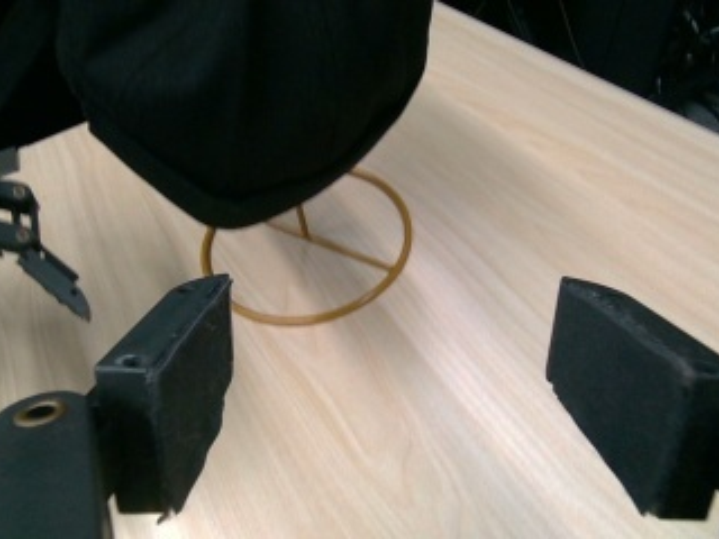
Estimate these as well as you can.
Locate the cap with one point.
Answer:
x=239, y=93
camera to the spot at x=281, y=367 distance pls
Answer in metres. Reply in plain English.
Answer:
Looks like 0.305 m.
